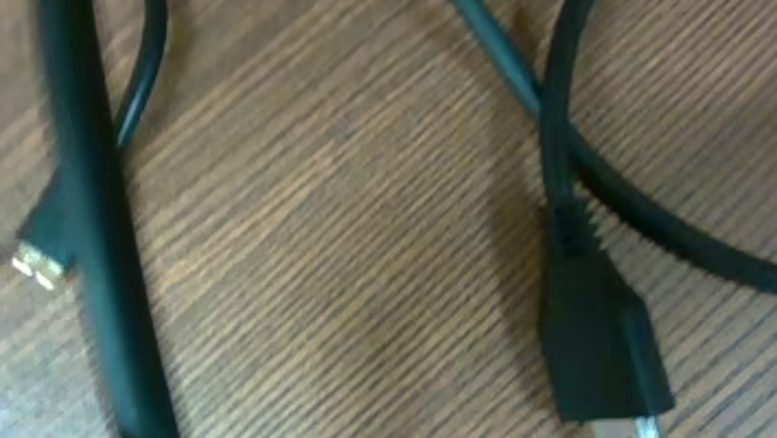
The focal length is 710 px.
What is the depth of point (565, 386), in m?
0.14
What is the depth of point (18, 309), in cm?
17.2
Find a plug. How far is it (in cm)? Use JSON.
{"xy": [609, 384], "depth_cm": 12.9}
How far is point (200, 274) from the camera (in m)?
0.16
